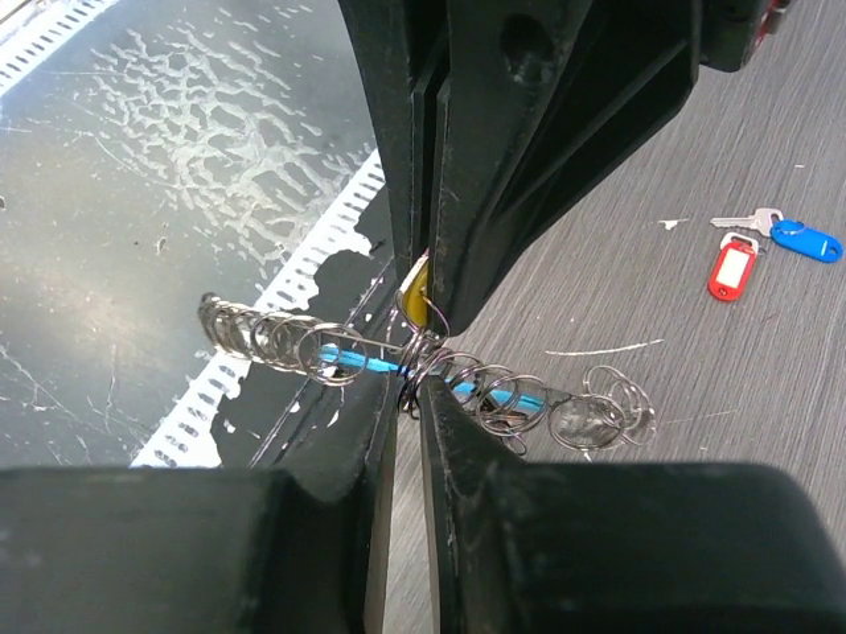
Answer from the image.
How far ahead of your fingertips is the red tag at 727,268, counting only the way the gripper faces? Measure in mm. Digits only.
181
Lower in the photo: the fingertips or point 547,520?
Point 547,520
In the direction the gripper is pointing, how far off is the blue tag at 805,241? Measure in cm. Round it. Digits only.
20
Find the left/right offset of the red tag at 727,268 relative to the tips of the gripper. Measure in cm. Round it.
right by 22
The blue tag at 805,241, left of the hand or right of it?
right
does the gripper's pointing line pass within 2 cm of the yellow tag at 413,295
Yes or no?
No
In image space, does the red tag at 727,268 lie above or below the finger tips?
Above
